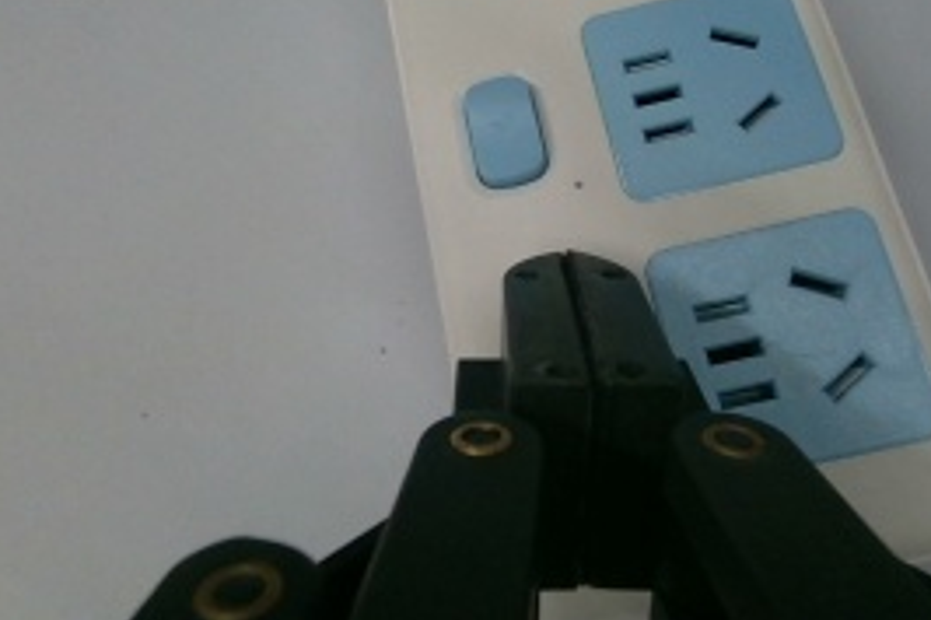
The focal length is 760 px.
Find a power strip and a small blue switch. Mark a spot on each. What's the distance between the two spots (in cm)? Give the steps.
Power strip: pixel (638, 127), depth ~ 11.9 cm
Small blue switch: pixel (505, 127), depth ~ 12.1 cm
Gap across the image ~ 2.1 cm
Depth gap = 12.1 - 11.9 = 0.2 cm
Straight-line distance = sqrt(gap across the image**2 + depth gap**2) = sqrt(2.1**2 + 0.2**2) = 2.1 cm
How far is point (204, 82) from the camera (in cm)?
16.7
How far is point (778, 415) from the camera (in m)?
0.10
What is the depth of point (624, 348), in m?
0.08
